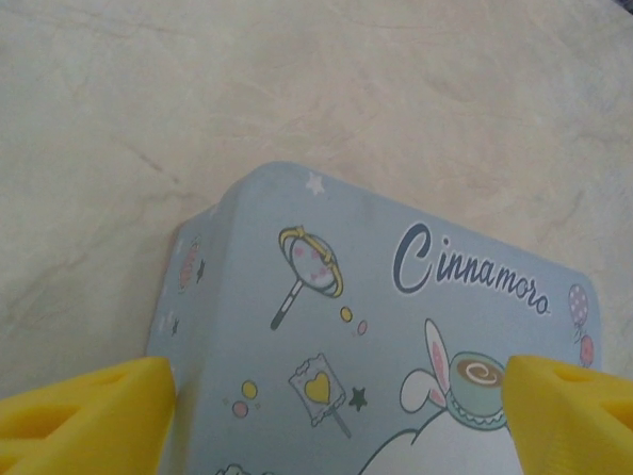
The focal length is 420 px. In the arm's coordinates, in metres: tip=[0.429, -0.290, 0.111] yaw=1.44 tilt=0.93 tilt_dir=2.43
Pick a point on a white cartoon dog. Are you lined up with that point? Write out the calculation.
White cartoon dog: pixel (465, 438)
Going straight down, the gripper lands at: (311, 375)
Offset right in the image: about 0.054 m
Offset up in the image: about -0.021 m
Image right, in the arm's axes = (cos(yaw), sin(yaw)) = (cos(1.44), sin(1.44)) = (0.130, 0.991)
Image up, in the arm's axes = (-sin(yaw), cos(yaw)) = (-0.991, 0.130)
Move = offset right * image right + offset up * image up = 0.054 * (0.130, 0.991) + (-0.021) * (-0.991, 0.130) = (0.028, 0.051) m
New position = tip + move = (0.429, -0.290) + (0.028, 0.051) = (0.457, -0.239) m
Distance to move = sqrt(0.028^2 + 0.051^2) = 0.058 m
Lined up (within 0.02 m)? 0.058 >= 0.02, so no
